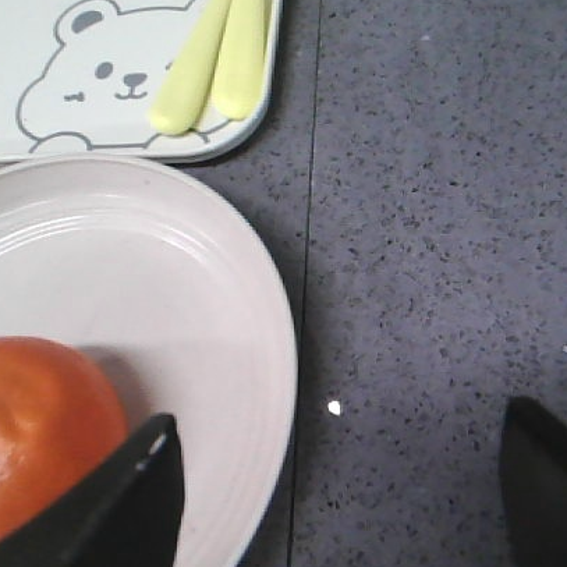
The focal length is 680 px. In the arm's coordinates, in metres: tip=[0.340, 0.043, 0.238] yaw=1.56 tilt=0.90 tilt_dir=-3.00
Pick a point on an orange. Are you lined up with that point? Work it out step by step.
Orange: pixel (10, 418)
Spot straight below the gripper: (428, 557)
Error right in the picture: about -0.110 m
Error up in the picture: about 0.034 m
Picture right, in the arm's axes = (cos(yaw), sin(yaw)) = (cos(1.56), sin(1.56)) = (0.011, 1.000)
Picture up, in the arm's axes = (-sin(yaw), cos(yaw)) = (-1.000, 0.011)
Move = error right * picture right + error up * picture up = -0.110 * (0.011, 1.000) + 0.034 * (-1.000, 0.011) = (-0.035, -0.110) m
New position = tip + move = (0.340, 0.043) + (-0.035, -0.110) = (0.305, -0.067) m
Distance to move = sqrt((-0.035)^2 + (-0.110)^2) = 0.115 m
Lined up (within 0.02 m)? 0.115 >= 0.02, so no
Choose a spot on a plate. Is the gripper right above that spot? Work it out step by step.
Plate: pixel (112, 257)
Spot straight below the gripper: (428, 557)
Error right in the picture: about -0.118 m
Error up in the picture: about 0.117 m
Picture right, in the arm's axes = (cos(yaw), sin(yaw)) = (cos(1.56), sin(1.56)) = (0.011, 1.000)
Picture up, in the arm's axes = (-sin(yaw), cos(yaw)) = (-1.000, 0.011)
Move = error right * picture right + error up * picture up = -0.118 * (0.011, 1.000) + 0.117 * (-1.000, 0.011) = (-0.118, -0.117) m
New position = tip + move = (0.340, 0.043) + (-0.118, -0.117) = (0.222, -0.074) m
Distance to move = sqrt((-0.118)^2 + (-0.117)^2) = 0.166 m
Lined up (within 0.02 m)? 0.166 >= 0.02, so no
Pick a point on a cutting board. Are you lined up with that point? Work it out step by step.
Cutting board: pixel (31, 55)
Spot straight below the gripper: (428, 557)
Error right in the picture: about -0.178 m
Error up in the picture: about 0.239 m
Picture right, in the arm's axes = (cos(yaw), sin(yaw)) = (cos(1.56), sin(1.56)) = (0.011, 1.000)
Picture up, in the arm's axes = (-sin(yaw), cos(yaw)) = (-1.000, 0.011)
Move = error right * picture right + error up * picture up = -0.178 * (0.011, 1.000) + 0.239 * (-1.000, 0.011) = (-0.241, -0.175) m
New position = tip + move = (0.340, 0.043) + (-0.241, -0.175) = (0.099, -0.132) m
Distance to move = sqrt((-0.241)^2 + (-0.175)^2) = 0.298 m
Lined up (within 0.02 m)? 0.298 >= 0.02, so no
